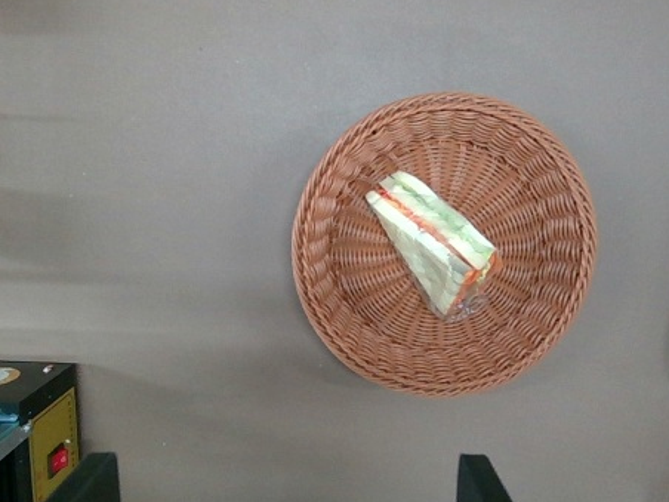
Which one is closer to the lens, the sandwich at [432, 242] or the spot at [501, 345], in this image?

When the sandwich at [432, 242] and the spot at [501, 345] are compared by distance to the camera, the closer is the sandwich at [432, 242].

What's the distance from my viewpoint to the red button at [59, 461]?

The red button at [59, 461] lies at roughly 57.7 cm from the camera.

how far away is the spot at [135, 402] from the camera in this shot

From the lens, the spot at [135, 402] is about 62.9 cm away.

